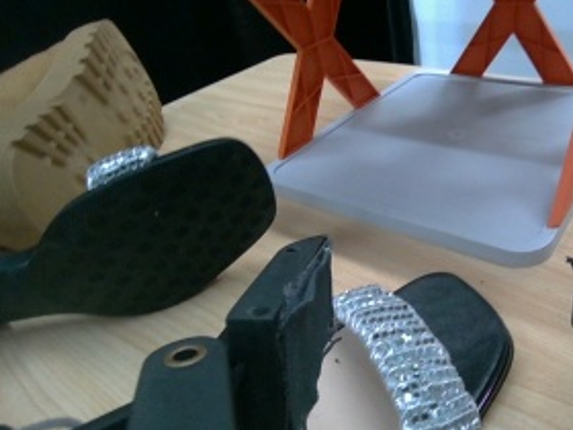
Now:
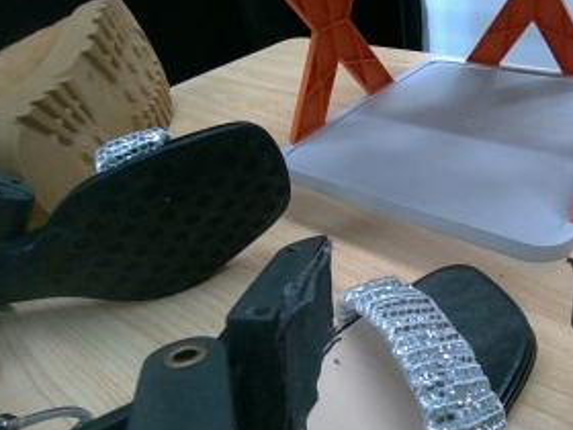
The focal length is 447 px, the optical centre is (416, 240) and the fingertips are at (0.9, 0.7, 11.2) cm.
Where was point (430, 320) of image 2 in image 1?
[407, 326]
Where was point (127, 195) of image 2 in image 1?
[117, 210]
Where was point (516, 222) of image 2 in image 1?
[496, 229]
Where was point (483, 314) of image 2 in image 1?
[462, 319]
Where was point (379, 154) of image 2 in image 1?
[365, 167]
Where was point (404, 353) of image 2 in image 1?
[381, 357]
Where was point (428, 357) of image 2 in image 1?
[404, 361]
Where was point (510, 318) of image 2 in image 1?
[488, 322]
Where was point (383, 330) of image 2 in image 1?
[362, 336]
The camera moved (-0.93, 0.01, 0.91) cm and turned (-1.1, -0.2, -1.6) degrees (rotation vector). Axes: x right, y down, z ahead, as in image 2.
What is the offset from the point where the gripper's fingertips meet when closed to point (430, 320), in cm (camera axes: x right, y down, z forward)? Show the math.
Same point in image 1: (407, 326)
Lens distortion: small
With the camera's turn undone = (407, 326) rotated by (1.1, 0.2, 1.6) degrees = (406, 317)
Shift in x = 406 - 430 = -24 px
Pixels from centre = 406 - 416 = -10 px
Depth = (focal length * move right - pixels from centre * move ahead) / shift = (447 * (-0.93) - (-10) * 0.91) / (-24) = (-415.71 - (-9.1)) / (-24) = -406.61 / (-24) = 16.9 cm
Right of the camera = (x - centre x) * depth / focal length = (430 - 416) * 16.9 / 447 = 0.5 cm
Down from the camera = (y - centre y) * depth / focal length = (320 - 240) * 16.9 / 447 = 3.0 cm
Offset = (right, down, depth) - fingertips = (0.5, 3.0, 16.9) - (0.9, 0.7, 11.2) = (-0.4, 2.3, 5.7) cm
Is that point where the fingertips would close? no
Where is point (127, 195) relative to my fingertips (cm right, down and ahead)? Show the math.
Same point in image 1: (117, 210)
Lens distortion: small
With the camera's turn undone = (117, 210) rotated by (1.1, 0.2, 1.6) degrees = (120, 193)
Shift in x = 120 - 127 = -7 px, too small to triangulate
Depth ~ 20.7 cm
Right of the camera = (x - centre x) * depth / focal length = (127 - 416) * 20.7 / 447 = -13.4 cm
Down from the camera = (y - centre y) * depth / focal length = (195 - 240) * 20.7 / 447 = -2.1 cm
Offset = (right, down, depth) - fingertips = (-13.4, -2.1, 20.7) - (0.9, 0.7, 11.2) = (-14.3, -2.8, 9.5) cm
Is that point where the fingertips would close? no
